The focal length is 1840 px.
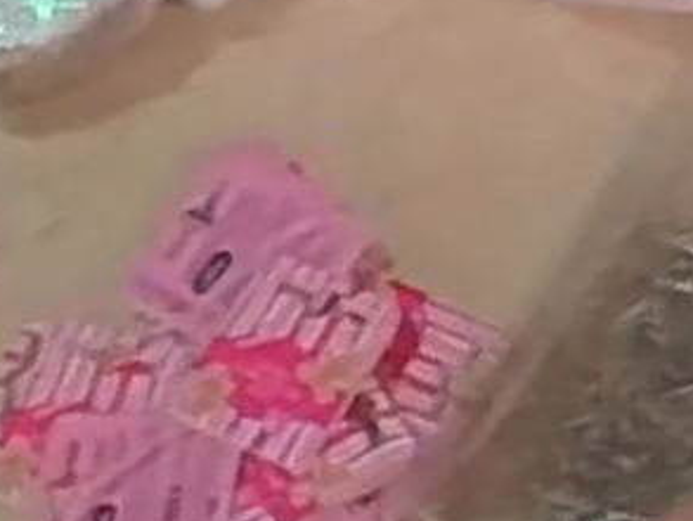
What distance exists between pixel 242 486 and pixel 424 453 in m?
0.058

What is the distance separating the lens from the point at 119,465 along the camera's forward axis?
541 millimetres

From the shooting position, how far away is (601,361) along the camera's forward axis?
0.554 meters

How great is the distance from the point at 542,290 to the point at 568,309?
0.011 metres

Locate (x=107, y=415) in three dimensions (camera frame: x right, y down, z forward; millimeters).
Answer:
(-71, 46, 551)

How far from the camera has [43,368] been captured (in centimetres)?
57.2

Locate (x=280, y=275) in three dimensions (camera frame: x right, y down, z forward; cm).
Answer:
(-2.0, 0.5, 56.2)

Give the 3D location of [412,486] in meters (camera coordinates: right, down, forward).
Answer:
(0.020, 0.067, 0.545)

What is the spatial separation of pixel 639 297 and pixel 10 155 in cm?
21.8

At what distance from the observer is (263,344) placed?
1.774 feet

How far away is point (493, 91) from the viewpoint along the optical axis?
62.5cm

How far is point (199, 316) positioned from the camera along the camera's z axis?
566 mm

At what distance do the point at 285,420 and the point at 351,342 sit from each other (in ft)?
0.105

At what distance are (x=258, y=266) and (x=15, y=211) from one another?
0.089 m

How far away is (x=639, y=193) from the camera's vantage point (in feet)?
1.904

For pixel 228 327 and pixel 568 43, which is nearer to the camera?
pixel 228 327

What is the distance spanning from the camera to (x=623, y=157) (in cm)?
58.7

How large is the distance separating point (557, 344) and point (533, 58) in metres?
0.115

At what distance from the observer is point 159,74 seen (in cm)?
62.6

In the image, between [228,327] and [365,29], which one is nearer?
[228,327]
